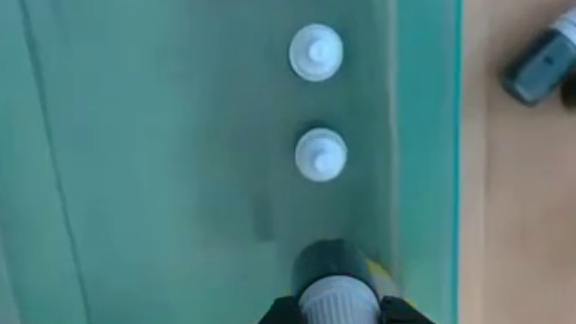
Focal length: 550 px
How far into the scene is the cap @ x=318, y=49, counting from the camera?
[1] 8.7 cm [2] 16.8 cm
2
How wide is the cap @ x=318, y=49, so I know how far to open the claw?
1.7 cm
